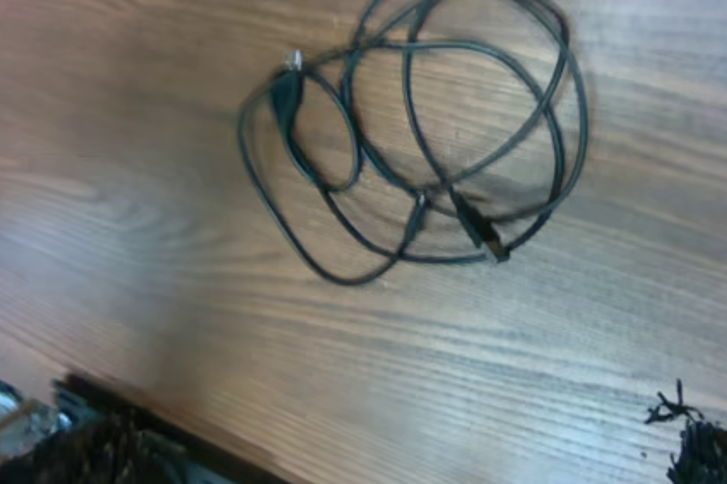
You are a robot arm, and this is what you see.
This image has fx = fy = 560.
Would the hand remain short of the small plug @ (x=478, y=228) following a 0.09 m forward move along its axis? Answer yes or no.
Yes.
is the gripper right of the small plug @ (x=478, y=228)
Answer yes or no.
No.
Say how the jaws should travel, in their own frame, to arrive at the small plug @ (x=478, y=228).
Right by 0.035 m / down by 0.045 m / forward by 0.206 m.
